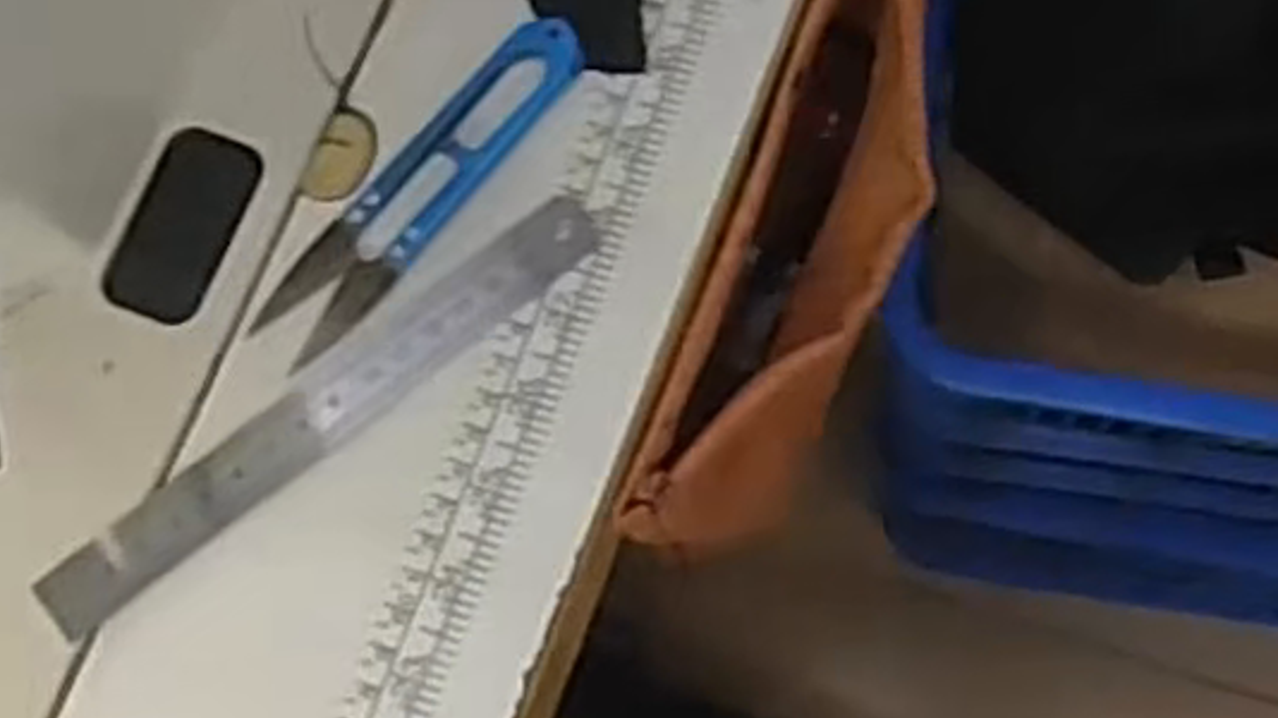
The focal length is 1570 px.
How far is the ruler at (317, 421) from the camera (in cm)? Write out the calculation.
Edges: (45, 615), (586, 206)
Physical size ≈ 17.9 cm
Size in the image = √((586 − 45)² + (615 − 206)²) = 678 px
Distance from the camera = focal length × physical size ÷ size in the image = 1570 × 17.9 ÷ 678 = 41.4 cm
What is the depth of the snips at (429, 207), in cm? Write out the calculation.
Edges: (557, 17), (255, 334)
Physical size ≈ 11.9 cm
Size in the image = √((557 − 255)² + (334 − 17)²) = 438 px
Distance from the camera = focal length × physical size ÷ size in the image = 1570 × 11.9 ÷ 438 = 42.7 cm
